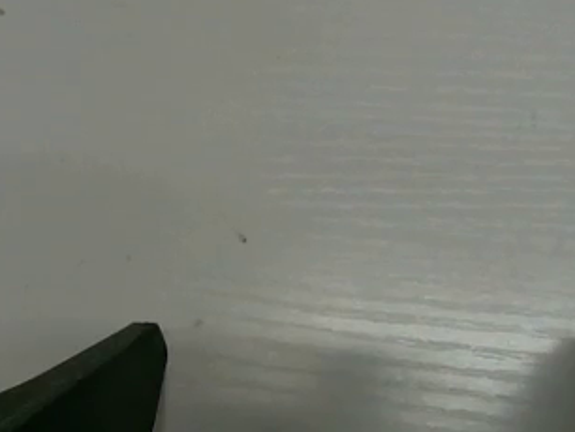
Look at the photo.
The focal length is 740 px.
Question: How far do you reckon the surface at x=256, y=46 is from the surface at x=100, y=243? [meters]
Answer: Somewhere around 0.055 m.

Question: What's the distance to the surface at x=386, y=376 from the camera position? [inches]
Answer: Its depth is about 5.9 in.

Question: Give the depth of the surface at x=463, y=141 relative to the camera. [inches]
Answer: Around 6.4 in.

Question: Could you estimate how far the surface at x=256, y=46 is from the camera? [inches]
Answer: About 6.7 in from the camera.

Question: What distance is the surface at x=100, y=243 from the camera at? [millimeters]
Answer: 162 mm or so.

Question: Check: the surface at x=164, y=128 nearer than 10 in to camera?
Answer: Yes

